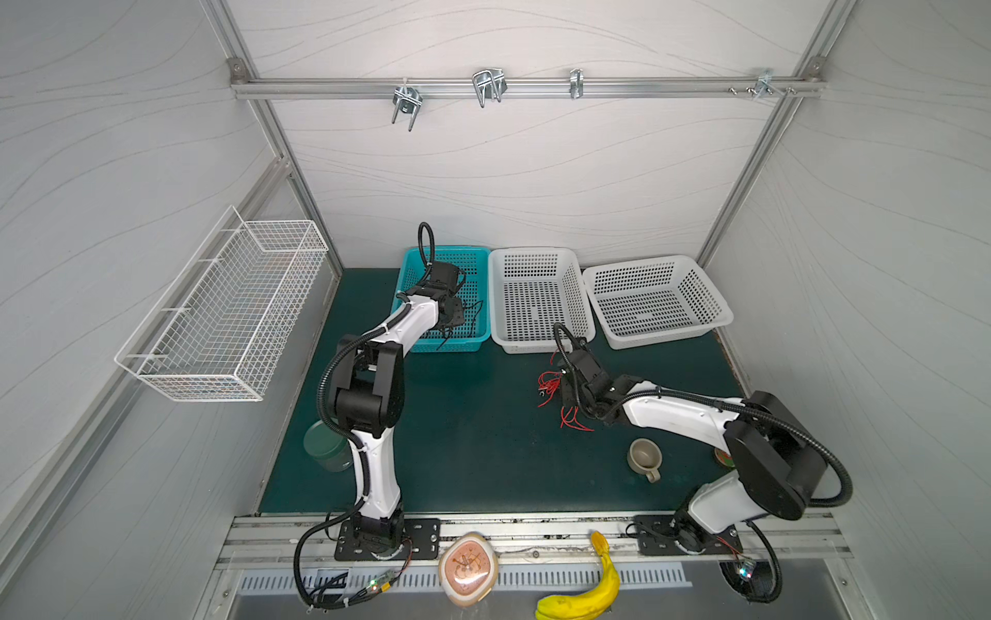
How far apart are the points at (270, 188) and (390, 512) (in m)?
0.739
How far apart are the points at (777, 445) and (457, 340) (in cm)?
64.5
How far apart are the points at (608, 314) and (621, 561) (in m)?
0.569
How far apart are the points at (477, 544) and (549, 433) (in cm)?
28.2
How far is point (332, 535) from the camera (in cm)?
74.7
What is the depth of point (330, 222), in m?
1.125
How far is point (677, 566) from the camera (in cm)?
73.0
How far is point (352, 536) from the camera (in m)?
0.689
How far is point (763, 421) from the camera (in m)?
0.508
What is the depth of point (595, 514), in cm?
79.0
